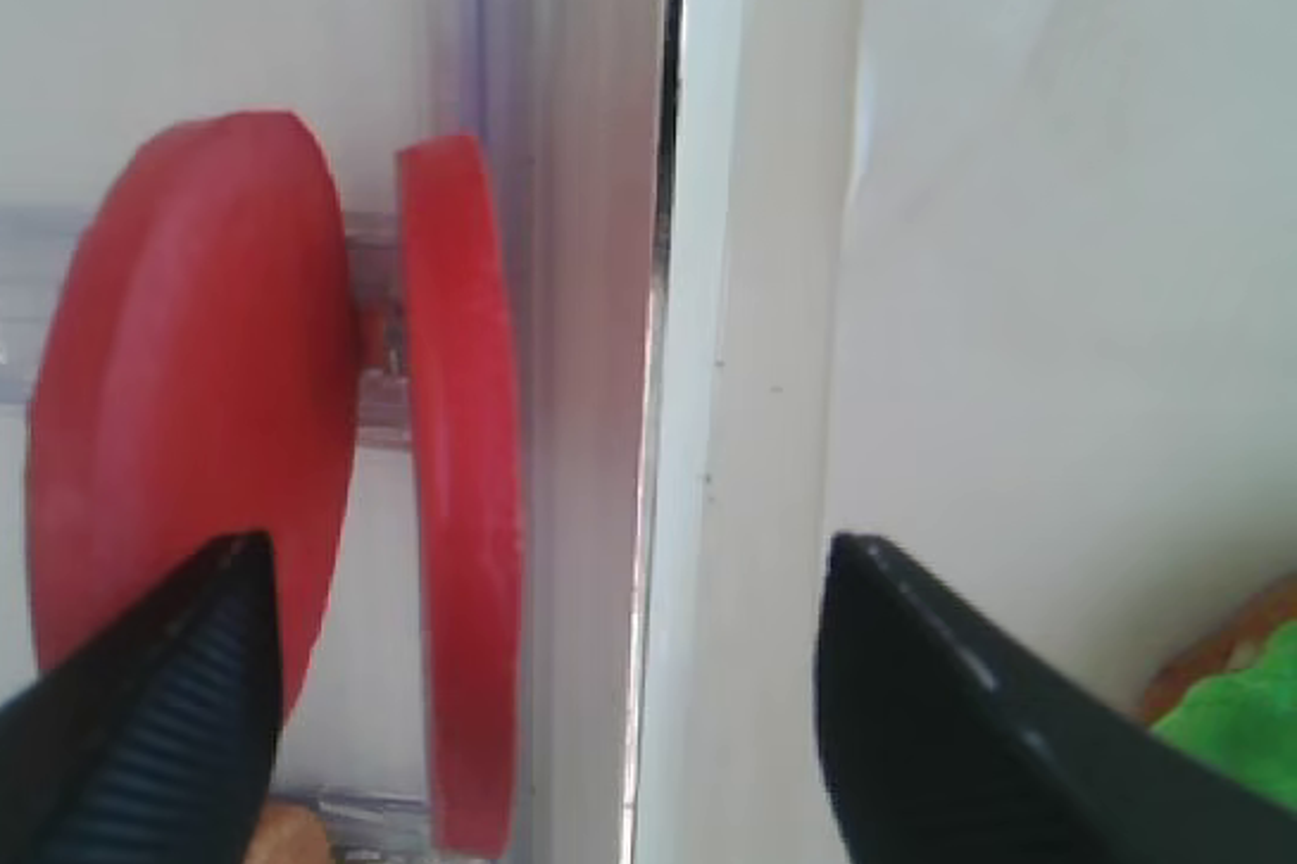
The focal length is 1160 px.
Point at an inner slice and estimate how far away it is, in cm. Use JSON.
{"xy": [460, 489], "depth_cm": 10.1}
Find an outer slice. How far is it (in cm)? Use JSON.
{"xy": [184, 417], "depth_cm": 11.4}
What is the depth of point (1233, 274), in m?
0.168
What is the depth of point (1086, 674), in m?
0.195
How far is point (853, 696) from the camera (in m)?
0.107
